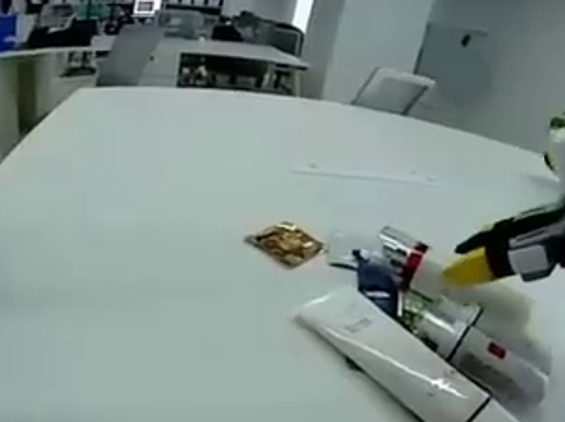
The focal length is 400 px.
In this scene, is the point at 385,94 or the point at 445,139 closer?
the point at 445,139

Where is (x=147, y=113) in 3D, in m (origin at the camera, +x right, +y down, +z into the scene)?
(-0.282, -0.210, 0.783)

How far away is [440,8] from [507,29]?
923 millimetres

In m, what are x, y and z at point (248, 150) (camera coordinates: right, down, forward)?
(-0.056, -0.100, 0.650)

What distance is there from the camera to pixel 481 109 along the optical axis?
3.010 metres

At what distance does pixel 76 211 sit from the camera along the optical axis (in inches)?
15.77

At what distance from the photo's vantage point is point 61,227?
0.367 m

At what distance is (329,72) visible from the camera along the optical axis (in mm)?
2876

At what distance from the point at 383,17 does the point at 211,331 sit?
120.21 inches

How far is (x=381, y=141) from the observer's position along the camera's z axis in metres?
0.884

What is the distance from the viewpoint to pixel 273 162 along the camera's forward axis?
620mm

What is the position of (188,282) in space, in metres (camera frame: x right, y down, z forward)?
(-0.080, 0.059, 0.327)

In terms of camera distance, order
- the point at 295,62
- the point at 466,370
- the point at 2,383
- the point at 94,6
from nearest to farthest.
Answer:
the point at 2,383 → the point at 466,370 → the point at 295,62 → the point at 94,6

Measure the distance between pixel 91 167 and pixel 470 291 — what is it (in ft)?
1.615

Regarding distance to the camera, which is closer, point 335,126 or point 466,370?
point 466,370

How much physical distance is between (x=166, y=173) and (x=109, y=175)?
0.254 ft

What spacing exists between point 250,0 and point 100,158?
6.565 meters

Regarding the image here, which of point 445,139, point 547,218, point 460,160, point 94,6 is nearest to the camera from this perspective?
point 547,218

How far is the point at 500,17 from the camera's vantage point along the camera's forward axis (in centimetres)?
274.7

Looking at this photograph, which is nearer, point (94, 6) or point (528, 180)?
point (528, 180)

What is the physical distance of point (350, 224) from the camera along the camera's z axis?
18.72 inches

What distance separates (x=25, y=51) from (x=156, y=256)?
239.0 centimetres

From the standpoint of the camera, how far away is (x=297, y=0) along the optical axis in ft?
19.381
